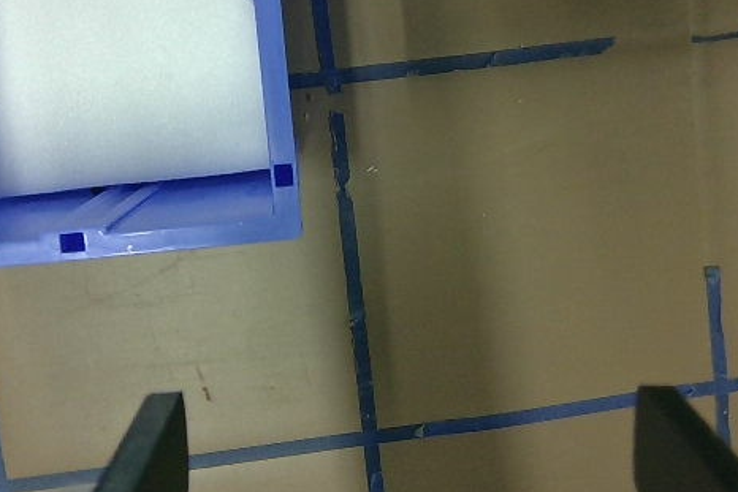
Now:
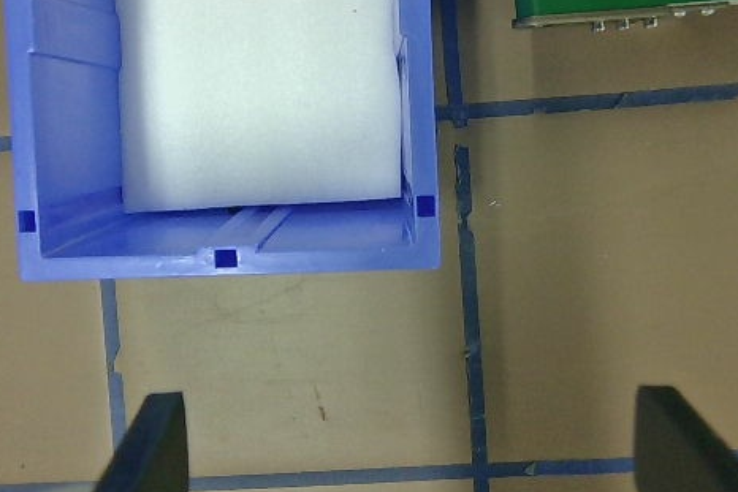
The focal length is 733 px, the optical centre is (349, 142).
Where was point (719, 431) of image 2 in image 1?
[599, 378]
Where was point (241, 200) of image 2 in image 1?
[103, 179]
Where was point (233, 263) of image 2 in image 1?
[81, 247]
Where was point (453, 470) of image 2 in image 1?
[343, 439]
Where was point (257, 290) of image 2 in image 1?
[130, 273]
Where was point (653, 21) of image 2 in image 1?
out of view
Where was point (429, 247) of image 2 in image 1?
[290, 217]
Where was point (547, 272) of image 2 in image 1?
[427, 236]
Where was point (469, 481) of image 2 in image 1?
[360, 449]
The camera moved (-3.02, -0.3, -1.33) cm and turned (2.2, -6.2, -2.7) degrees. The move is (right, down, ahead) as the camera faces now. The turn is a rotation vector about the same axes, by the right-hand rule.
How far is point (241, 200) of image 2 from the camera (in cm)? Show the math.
Match in image 1: (103, 179)
Lens distortion: small
With the camera's turn undone = (103, 179) rotated by (-2.2, 6.2, 2.7) degrees = (186, 196)
Disparity in x = 186 − 241 = -55 px
Pixels from centre = 186 − 349 = -163 px
Depth = (focal length × move right − pixels from centre × move ahead) / disparity = (733 × (-3.02) − (-163) × (-1.33)) / (-55) = (-2213.66 − 216.79) / (-55) = -2430.45 / (-55) = 44.2 cm
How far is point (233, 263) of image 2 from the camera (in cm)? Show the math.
Match in image 1: (81, 247)
Lens distortion: small
With the camera's turn undone = (81, 247) rotated by (-2.2, 6.2, 2.7) degrees = (161, 261)
Disparity in x = 161 − 233 = -72 px
Pixels from centre = 161 − 349 = -188 px
Depth = (focal length × move right − pixels from centre × move ahead) / disparity = (733 × (-3.02) − (-188) × (-1.33)) / (-72) = (-2213.66 − 250.04) / (-72) = -2463.7 / (-72) = 34.2 cm
